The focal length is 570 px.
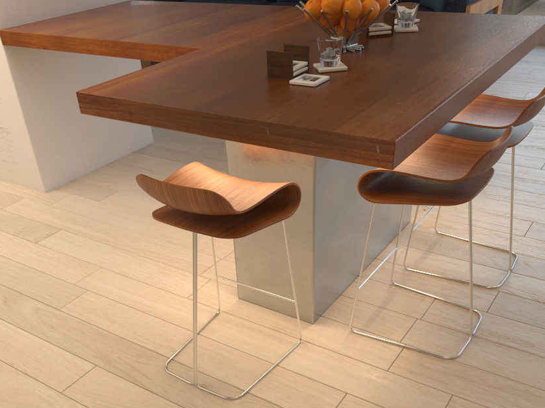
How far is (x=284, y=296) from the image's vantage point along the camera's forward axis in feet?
7.55

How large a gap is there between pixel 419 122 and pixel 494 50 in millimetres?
844

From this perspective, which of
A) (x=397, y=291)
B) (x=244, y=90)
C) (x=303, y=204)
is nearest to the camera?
(x=244, y=90)

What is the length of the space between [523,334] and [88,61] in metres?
2.95

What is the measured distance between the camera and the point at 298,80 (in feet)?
6.34

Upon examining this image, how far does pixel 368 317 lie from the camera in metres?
2.31

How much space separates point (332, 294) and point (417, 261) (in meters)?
0.54

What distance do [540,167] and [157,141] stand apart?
257cm

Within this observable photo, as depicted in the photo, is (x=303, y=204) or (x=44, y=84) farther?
(x=44, y=84)

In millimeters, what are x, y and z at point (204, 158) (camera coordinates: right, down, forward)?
(-464, -301, 4001)

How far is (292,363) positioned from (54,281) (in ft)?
4.16

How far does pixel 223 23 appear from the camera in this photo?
9.86 ft

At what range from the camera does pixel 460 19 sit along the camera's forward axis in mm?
2760

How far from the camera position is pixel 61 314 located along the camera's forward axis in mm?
2401

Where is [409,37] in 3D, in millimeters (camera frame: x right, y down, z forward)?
(542, -647, 2485)

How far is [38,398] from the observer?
193 cm

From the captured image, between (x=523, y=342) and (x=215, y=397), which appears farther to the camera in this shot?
(x=523, y=342)

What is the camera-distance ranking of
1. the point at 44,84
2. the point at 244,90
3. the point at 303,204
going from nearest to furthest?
1. the point at 244,90
2. the point at 303,204
3. the point at 44,84

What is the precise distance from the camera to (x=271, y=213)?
6.18 ft

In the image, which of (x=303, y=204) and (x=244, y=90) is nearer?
(x=244, y=90)

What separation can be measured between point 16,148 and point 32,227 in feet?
2.11

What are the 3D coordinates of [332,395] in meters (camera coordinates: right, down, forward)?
(0.21, 0.65, 1.90)

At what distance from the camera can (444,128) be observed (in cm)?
250
